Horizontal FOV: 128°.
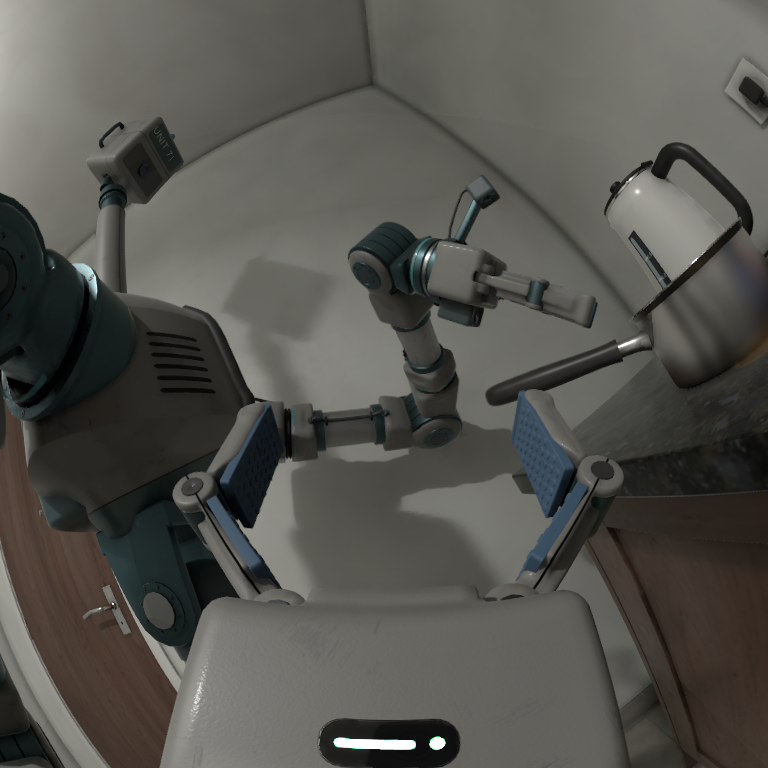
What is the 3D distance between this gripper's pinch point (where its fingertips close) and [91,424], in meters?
0.205

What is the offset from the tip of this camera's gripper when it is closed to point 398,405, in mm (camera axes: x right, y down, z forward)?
(20, 21, 447)

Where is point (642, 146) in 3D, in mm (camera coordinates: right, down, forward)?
(532, -489, 446)

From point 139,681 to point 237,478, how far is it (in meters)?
1.150

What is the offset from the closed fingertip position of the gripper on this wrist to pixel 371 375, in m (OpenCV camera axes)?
(-0.032, -0.034, 0.617)

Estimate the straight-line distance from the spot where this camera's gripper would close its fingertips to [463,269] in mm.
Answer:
200

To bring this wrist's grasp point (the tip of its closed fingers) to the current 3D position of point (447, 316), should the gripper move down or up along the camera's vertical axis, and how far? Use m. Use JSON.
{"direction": "up", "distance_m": 0.080}

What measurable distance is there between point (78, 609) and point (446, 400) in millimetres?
1259

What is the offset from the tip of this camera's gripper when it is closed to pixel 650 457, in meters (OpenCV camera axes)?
(0.144, 0.026, 0.014)

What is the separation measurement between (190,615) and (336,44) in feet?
5.503

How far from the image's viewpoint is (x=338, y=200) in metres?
0.913

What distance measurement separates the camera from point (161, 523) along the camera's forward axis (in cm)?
21.1

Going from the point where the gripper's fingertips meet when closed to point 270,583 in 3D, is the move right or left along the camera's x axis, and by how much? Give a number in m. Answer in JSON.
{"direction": "left", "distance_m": 0.032}

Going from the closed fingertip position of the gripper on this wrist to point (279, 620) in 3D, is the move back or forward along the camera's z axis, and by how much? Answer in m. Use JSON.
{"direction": "back", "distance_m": 0.090}

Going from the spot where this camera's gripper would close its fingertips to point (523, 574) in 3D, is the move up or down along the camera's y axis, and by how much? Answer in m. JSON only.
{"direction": "down", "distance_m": 0.031}

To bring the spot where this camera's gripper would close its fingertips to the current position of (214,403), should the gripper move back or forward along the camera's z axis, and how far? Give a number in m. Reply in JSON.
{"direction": "forward", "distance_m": 0.126}

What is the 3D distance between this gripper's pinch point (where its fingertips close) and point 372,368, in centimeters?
62.4

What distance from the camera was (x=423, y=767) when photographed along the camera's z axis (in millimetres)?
24

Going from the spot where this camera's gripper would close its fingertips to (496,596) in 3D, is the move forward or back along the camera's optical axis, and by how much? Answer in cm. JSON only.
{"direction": "back", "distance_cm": 7.7}

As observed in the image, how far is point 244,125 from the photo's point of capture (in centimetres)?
105.4
